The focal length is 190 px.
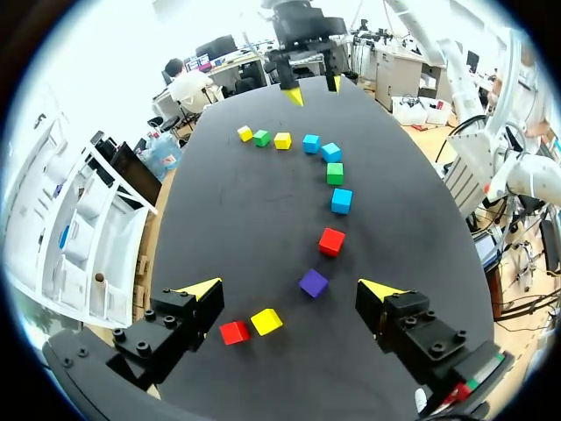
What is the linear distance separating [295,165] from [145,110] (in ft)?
9.66

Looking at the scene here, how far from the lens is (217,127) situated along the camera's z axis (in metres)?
0.57

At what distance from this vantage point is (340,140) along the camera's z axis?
0.41m

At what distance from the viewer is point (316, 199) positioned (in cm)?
33.9

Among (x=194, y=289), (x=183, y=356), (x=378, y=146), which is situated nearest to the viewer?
(x=194, y=289)

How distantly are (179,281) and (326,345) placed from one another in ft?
0.94

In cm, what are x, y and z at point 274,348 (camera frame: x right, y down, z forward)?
(-2.1, 19.7, 21.9)

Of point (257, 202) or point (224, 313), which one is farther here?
point (257, 202)

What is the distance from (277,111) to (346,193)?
1.361ft

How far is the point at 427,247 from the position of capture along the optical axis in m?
0.25

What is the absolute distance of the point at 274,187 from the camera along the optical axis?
0.37m

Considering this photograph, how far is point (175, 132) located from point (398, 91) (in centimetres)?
285.8

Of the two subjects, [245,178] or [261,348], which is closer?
[261,348]

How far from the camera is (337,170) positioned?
0.33 m

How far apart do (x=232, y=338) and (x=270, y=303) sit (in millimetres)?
81

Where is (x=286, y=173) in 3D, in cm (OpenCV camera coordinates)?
(-0.6, -8.9, 38.7)

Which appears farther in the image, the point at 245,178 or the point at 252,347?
the point at 245,178

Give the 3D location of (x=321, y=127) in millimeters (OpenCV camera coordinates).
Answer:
(87, -236, 456)

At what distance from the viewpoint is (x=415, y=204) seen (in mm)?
293

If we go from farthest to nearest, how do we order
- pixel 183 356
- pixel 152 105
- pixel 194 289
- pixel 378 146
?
pixel 152 105 → pixel 378 146 → pixel 183 356 → pixel 194 289

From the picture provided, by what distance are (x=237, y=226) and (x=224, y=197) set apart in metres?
0.09

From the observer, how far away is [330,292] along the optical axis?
0.824ft

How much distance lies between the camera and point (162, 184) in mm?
1725
